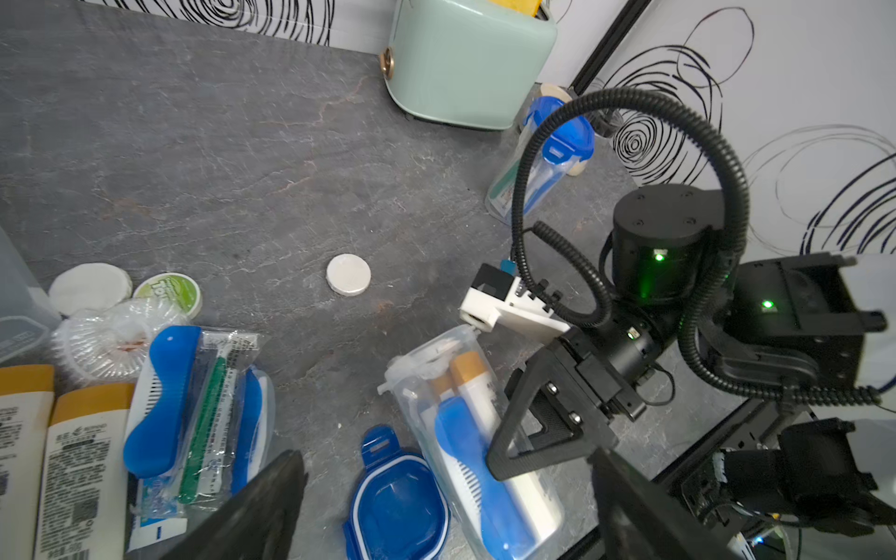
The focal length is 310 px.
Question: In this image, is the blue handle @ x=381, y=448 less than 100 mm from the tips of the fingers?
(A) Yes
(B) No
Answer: B

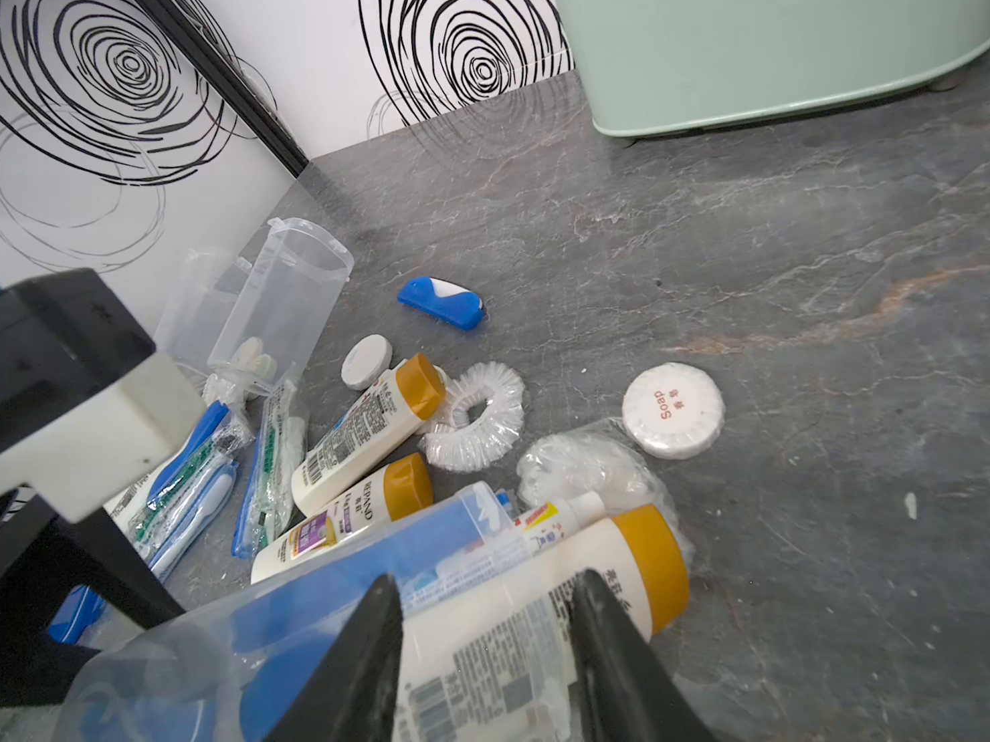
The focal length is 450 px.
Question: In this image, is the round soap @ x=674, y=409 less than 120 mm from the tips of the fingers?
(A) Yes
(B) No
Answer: B

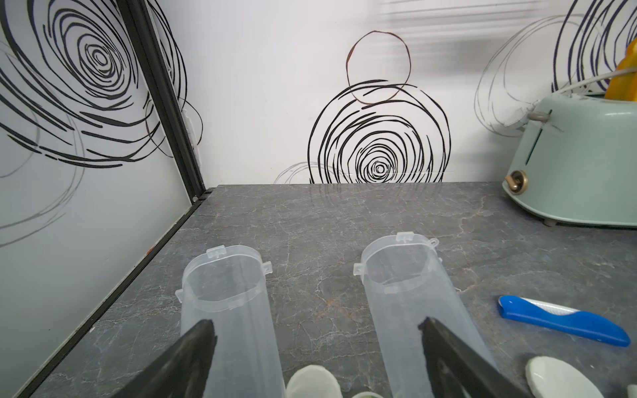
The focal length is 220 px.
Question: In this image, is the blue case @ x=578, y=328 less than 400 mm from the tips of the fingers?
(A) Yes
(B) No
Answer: A

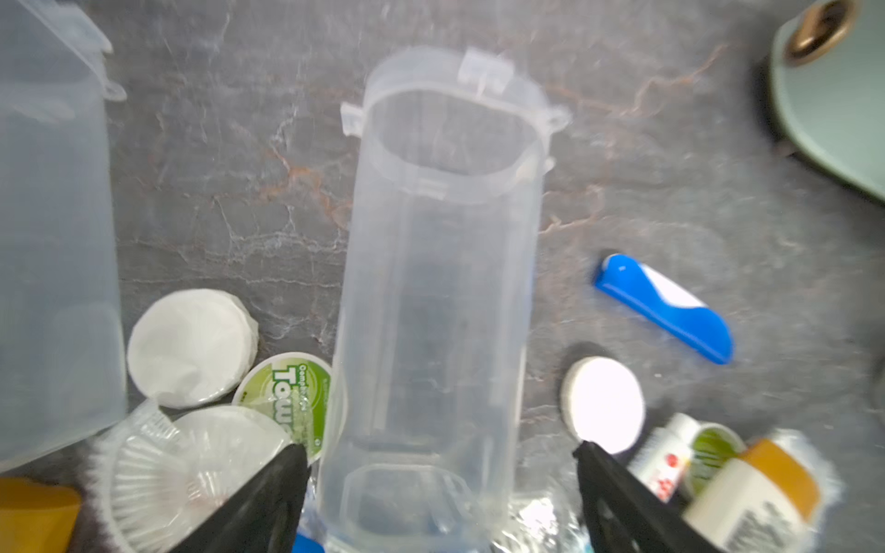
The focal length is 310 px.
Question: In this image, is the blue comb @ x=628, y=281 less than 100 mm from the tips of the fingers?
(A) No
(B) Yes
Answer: A

